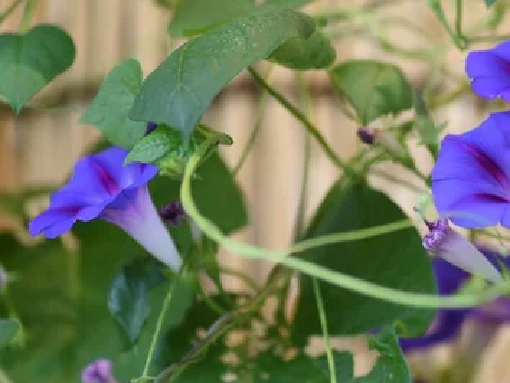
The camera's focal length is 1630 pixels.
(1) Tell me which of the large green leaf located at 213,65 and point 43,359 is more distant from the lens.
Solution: point 43,359
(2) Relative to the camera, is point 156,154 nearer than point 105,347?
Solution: Yes.
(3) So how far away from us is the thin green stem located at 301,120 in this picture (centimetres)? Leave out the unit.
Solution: 57.0
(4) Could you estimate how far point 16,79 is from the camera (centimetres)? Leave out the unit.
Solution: 56.6
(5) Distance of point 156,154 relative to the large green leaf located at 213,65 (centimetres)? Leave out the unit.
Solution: 3.5
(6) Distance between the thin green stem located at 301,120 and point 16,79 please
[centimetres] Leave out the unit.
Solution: 10.0
